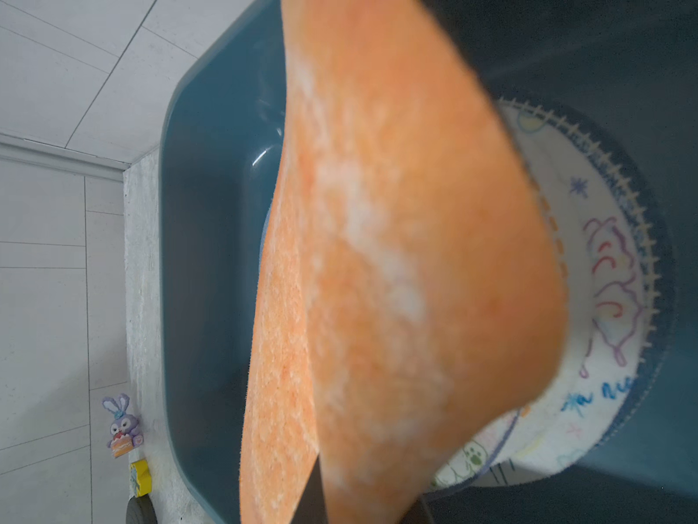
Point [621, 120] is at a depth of 11 cm.
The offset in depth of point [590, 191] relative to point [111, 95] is -25 cm.
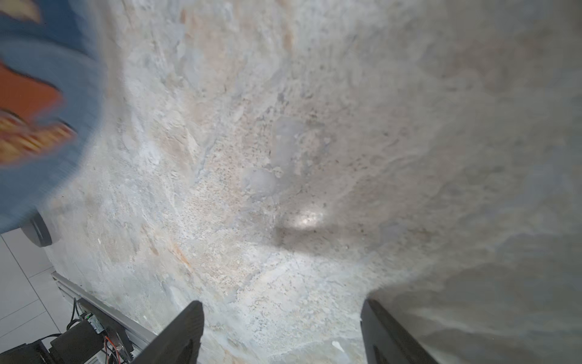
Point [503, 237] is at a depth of 6 cm.
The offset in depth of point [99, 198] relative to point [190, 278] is 4 cm.
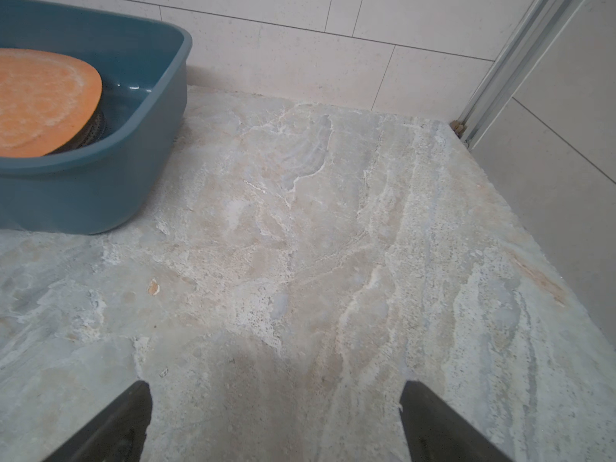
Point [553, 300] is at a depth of 24 cm.
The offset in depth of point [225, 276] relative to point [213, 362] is 4 cm.
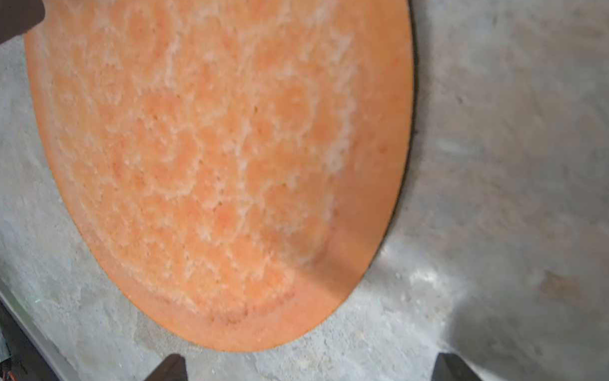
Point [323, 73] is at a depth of 10 cm.
